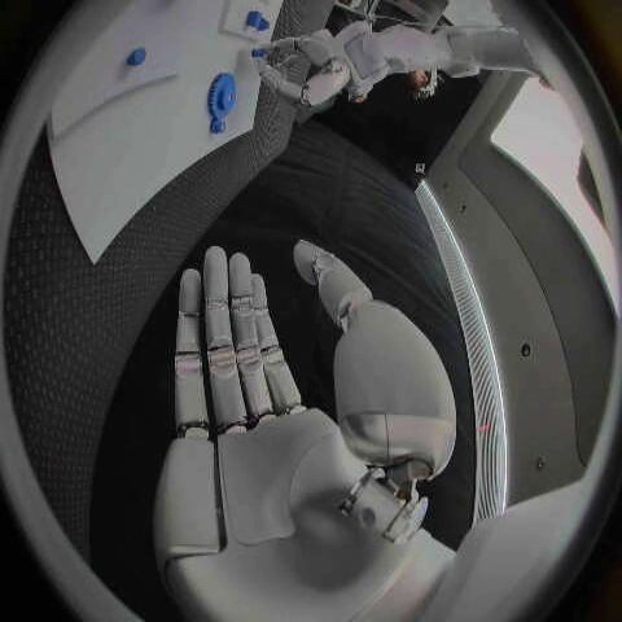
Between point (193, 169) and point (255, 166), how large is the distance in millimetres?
304

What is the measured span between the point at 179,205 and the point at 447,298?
6.319 feet

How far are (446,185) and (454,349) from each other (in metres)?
1.98

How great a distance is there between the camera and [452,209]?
1574 mm

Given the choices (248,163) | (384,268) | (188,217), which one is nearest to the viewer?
(188,217)

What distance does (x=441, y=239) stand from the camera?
173.3 cm

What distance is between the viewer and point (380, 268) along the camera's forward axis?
105.4 centimetres

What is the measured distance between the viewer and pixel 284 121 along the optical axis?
0.48 m

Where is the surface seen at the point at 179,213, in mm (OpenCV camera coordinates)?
(-208, -127, 222)

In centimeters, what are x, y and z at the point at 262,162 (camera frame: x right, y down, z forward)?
(-14.6, -39.4, 48.8)

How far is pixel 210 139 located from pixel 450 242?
2.32m

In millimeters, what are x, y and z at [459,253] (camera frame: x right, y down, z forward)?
(1647, -484, 1390)

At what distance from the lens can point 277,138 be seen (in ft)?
1.69

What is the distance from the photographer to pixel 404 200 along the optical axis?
80.35 inches

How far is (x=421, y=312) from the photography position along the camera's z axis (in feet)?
3.51

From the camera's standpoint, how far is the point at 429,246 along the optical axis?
5.466 feet

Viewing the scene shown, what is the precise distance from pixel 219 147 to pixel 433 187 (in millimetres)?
3122

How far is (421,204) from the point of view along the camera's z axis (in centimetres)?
231.6

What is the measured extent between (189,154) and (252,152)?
0.26m

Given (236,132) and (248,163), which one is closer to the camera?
(236,132)

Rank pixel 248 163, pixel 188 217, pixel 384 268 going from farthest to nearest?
1. pixel 384 268
2. pixel 248 163
3. pixel 188 217

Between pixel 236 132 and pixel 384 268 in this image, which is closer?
pixel 236 132
